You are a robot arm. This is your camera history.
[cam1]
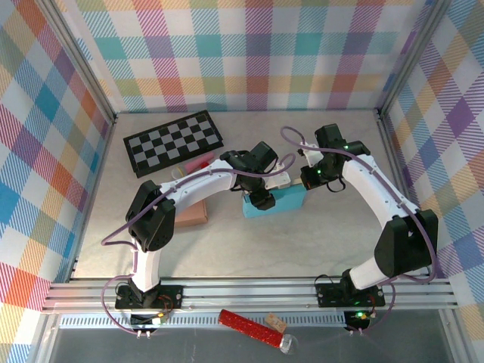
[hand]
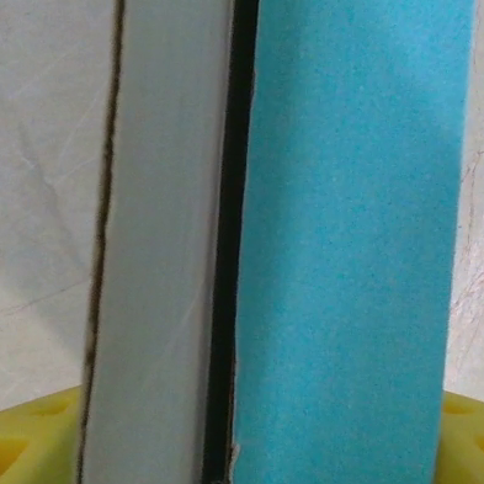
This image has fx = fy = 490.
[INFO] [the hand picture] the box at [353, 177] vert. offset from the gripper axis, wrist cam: Up: 2 inches
